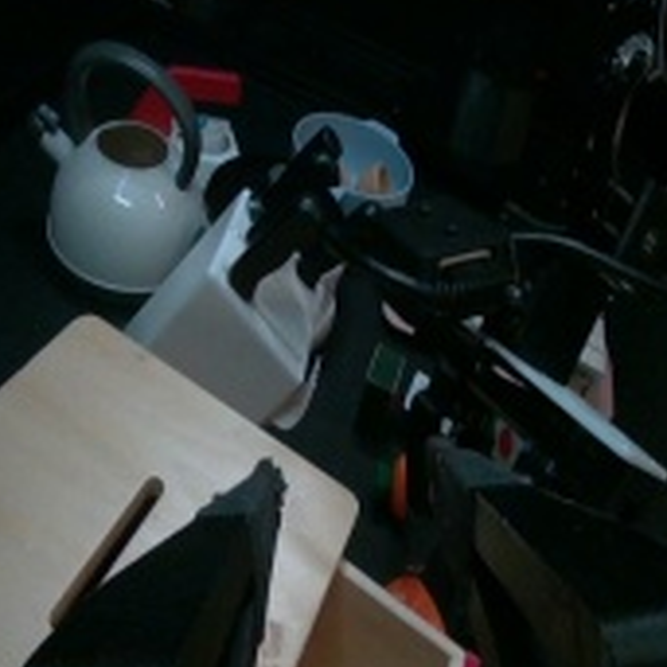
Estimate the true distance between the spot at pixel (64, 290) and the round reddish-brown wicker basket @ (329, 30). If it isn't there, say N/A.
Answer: N/A
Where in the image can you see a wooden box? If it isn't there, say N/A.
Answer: (79, 548)
